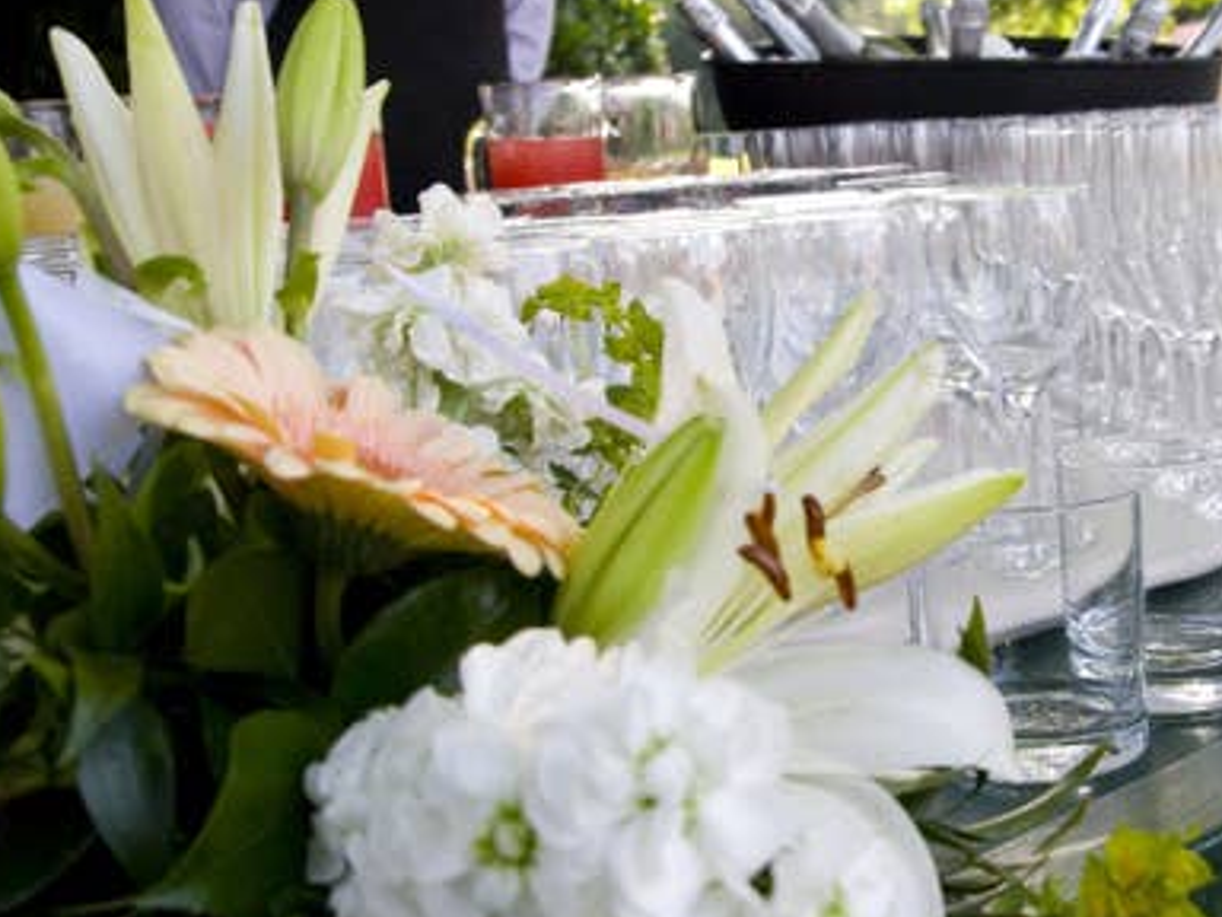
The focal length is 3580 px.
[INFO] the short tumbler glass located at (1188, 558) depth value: 1.22 m
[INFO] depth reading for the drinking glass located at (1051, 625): 1.20 m
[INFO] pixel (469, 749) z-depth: 0.83 m
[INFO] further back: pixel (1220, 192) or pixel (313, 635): pixel (1220, 192)
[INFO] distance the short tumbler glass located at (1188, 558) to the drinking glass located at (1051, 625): 0.05 m
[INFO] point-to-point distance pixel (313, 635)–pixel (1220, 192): 0.60 m
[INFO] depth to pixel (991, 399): 1.28 m
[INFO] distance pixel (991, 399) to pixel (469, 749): 0.47 m
